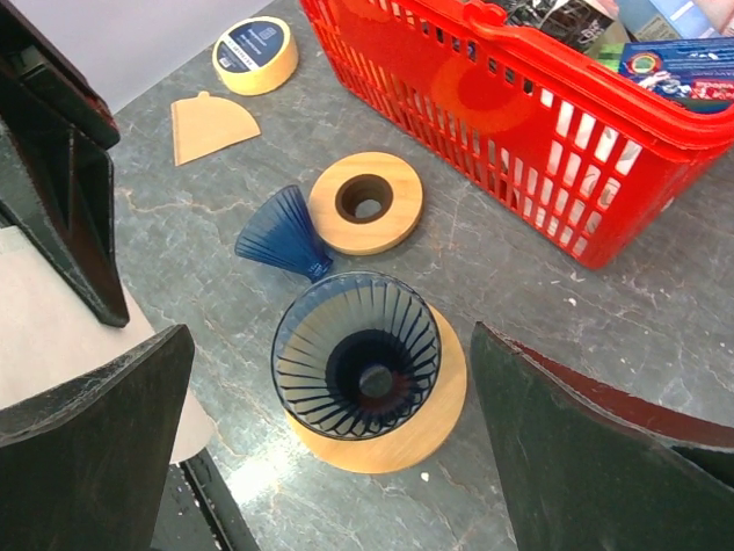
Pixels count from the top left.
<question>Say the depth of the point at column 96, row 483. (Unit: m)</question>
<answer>0.087 meters</answer>
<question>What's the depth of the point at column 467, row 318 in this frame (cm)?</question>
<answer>47.4 centimeters</answer>
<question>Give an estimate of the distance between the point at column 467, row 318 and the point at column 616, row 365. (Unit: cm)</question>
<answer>12.9 centimeters</answer>
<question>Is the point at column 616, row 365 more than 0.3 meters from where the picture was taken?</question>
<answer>yes</answer>
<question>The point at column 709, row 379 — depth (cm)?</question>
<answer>41.7 centimeters</answer>
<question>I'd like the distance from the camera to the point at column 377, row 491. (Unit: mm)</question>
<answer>424 millimeters</answer>
